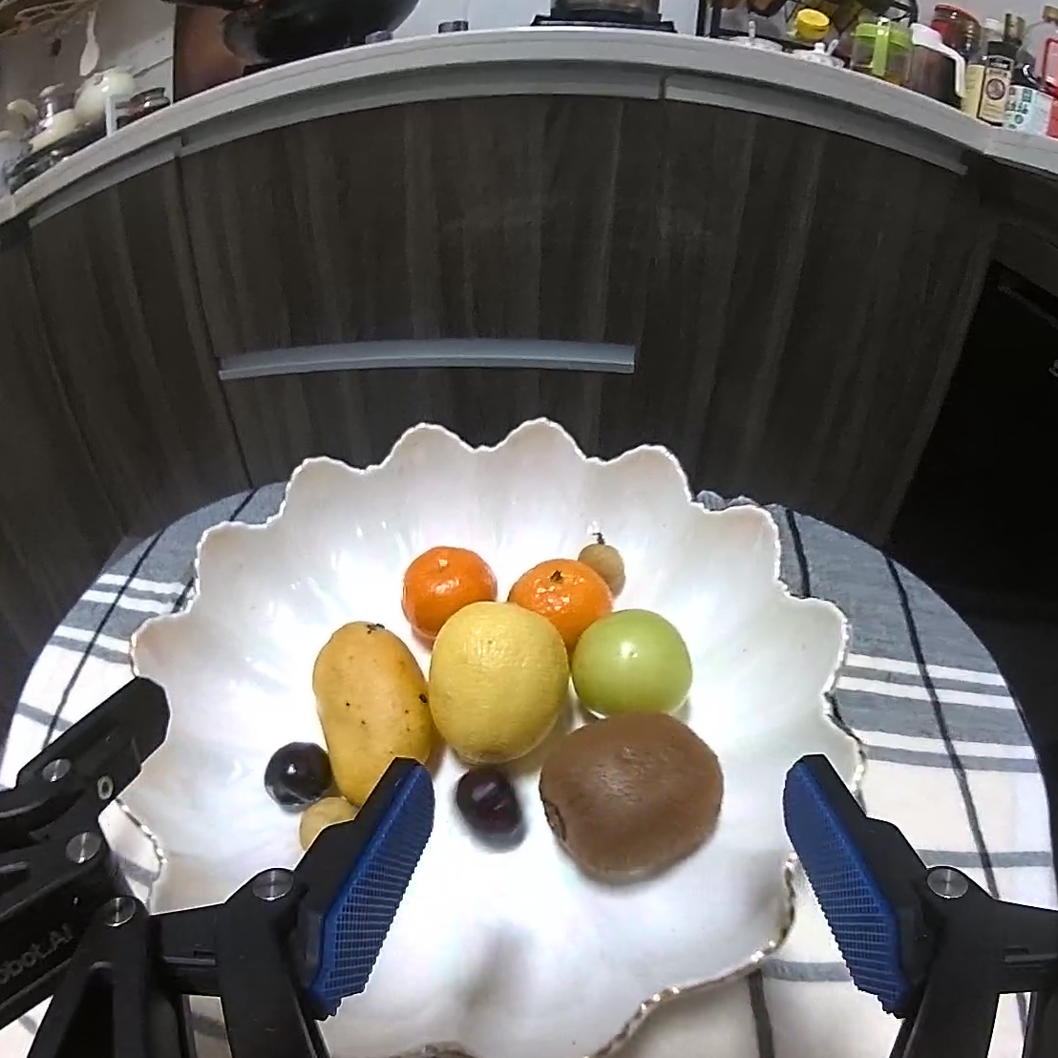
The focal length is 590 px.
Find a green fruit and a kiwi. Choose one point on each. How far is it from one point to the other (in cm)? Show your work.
Green fruit: at (633, 663), depth ≈ 21.9 cm
Kiwi: at (633, 787), depth ≈ 18.0 cm
Gap in the image plane ≈ 3.6 cm
Depth gap = 21.9 - 18.0 = 3.9 cm
Total distance = sqrt(gap in the image plane^2 + depth gap^2) = sqrt(3.6^2 + 3.9^2) = 5.3 cm
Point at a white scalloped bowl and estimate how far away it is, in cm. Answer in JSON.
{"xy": [521, 964], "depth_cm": 17.4}
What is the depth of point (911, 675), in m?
0.284
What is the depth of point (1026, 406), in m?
0.469
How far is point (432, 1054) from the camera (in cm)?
11.6
